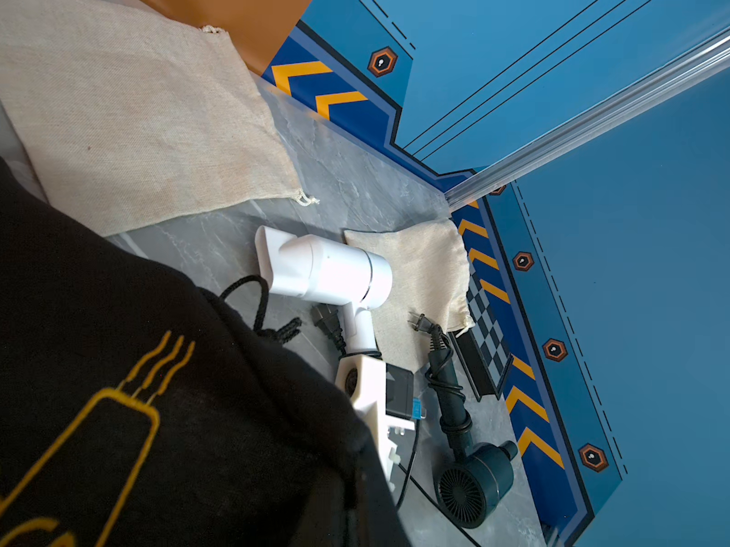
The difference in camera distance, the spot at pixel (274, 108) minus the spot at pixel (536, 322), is -311 mm.
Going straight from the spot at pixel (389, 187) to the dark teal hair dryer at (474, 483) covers 457 mm.
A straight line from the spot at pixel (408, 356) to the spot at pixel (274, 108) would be 381 mm long.
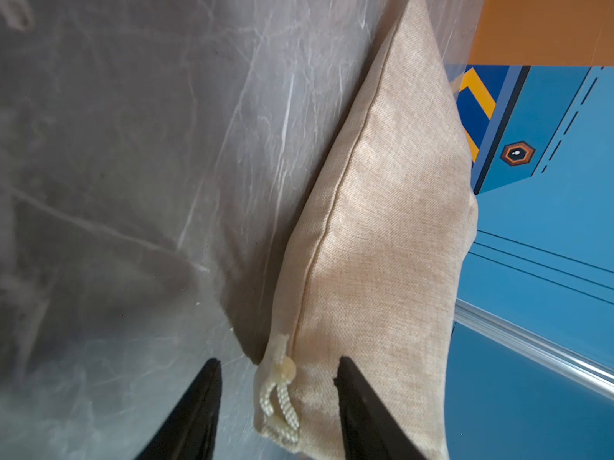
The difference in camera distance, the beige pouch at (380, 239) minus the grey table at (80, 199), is 86 mm.
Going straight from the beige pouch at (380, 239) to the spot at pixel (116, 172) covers 126 mm.
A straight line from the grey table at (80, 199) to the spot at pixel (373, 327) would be 120 mm long.
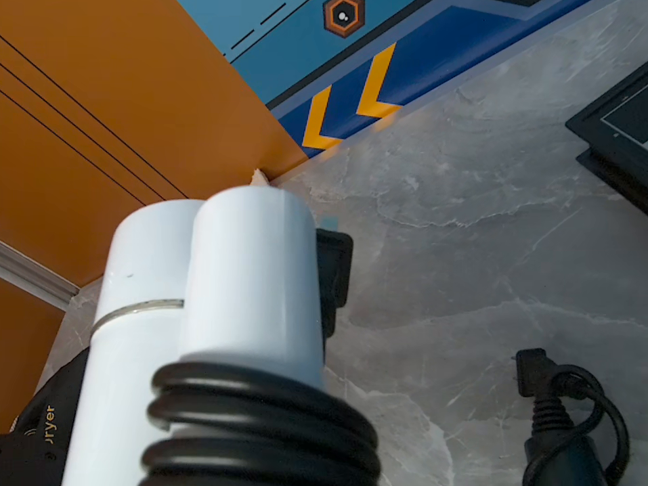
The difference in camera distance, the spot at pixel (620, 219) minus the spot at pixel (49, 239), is -451 mm.
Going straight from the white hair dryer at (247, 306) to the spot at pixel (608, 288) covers 299 mm.
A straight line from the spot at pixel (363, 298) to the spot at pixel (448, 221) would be 97 mm long.
